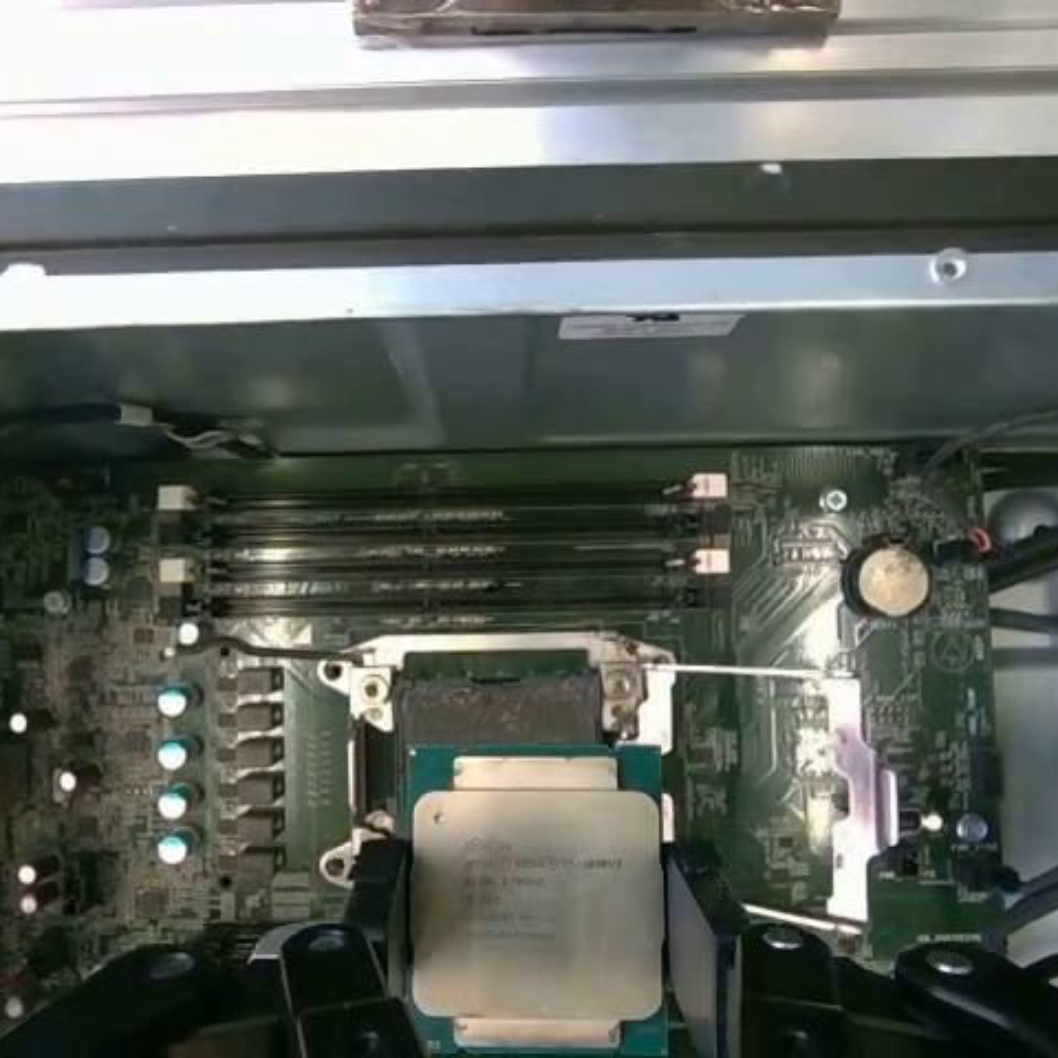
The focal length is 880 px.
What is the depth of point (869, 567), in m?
0.247
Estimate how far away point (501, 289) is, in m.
0.108
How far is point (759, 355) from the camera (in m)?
0.168
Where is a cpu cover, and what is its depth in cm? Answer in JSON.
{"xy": [858, 781], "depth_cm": 20.4}
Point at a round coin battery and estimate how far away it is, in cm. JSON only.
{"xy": [887, 578], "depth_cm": 24.7}
